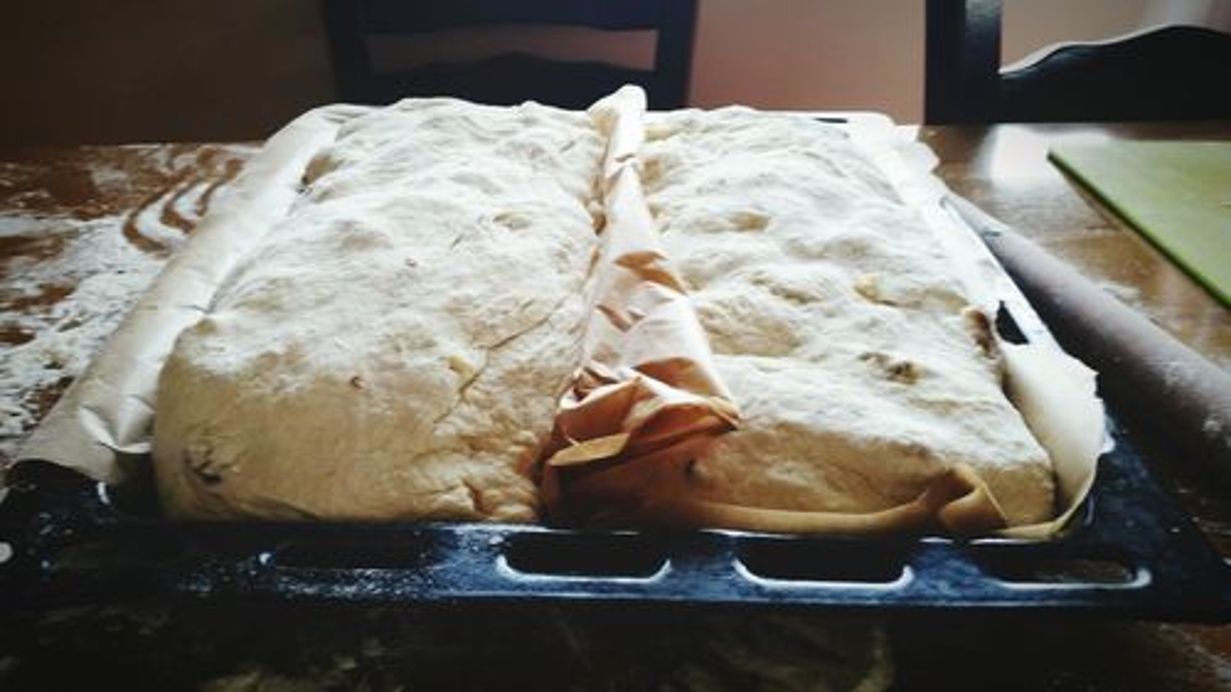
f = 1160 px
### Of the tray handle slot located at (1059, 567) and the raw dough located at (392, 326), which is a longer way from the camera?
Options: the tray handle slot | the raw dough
the raw dough

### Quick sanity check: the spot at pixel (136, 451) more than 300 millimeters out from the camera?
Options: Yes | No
Yes

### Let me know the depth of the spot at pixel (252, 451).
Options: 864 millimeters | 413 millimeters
413 millimeters

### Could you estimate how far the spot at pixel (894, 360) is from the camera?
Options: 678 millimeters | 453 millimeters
453 millimeters

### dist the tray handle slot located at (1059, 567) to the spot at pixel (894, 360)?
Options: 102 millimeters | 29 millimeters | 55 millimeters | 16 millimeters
102 millimeters

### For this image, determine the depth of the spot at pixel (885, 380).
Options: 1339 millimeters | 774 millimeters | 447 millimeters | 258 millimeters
447 millimeters

